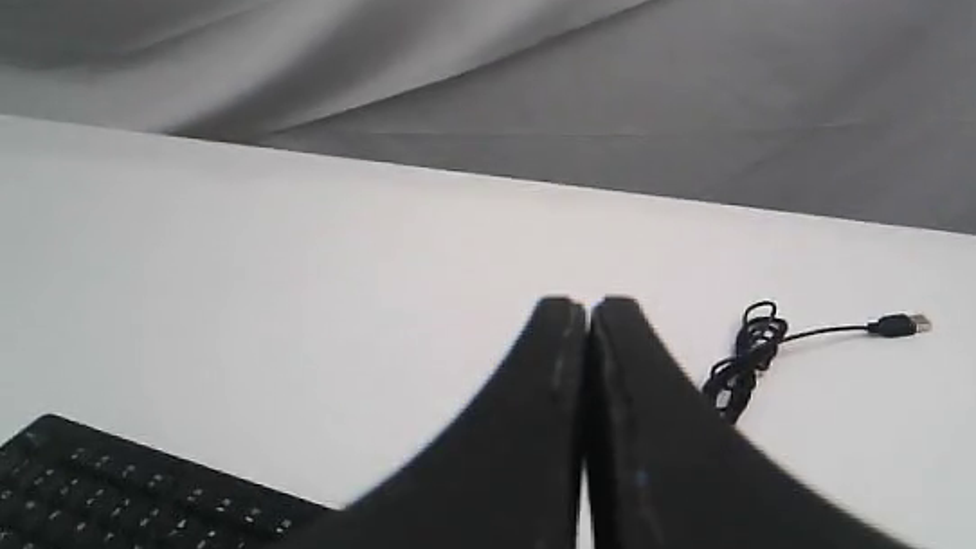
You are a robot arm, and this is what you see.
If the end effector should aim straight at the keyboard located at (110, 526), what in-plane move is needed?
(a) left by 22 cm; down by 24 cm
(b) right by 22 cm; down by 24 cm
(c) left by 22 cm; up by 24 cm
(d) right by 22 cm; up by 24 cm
a

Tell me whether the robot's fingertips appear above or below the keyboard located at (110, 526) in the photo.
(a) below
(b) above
b

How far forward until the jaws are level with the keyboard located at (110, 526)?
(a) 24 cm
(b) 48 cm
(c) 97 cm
a

